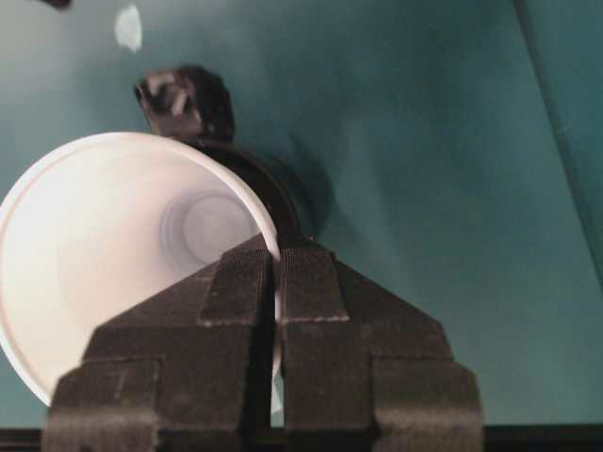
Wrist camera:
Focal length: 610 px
**Question:** From this vantage point, how far off is the spot at 484,401?
**Answer:** About 257 mm.

**Question:** How far are the spot at 536,365 and the spot at 571,210 from each other?
**Answer:** About 65 mm.

**Question:** How far away from the viewer does the spot at 40,74 sit?
**Answer:** About 265 mm.

**Question:** How far away from the viewer does the spot at 23,110 sit?
**Answer:** About 268 mm.

**Question:** For this image, determine the depth of the spot at 536,365.
**Answer:** About 252 mm.

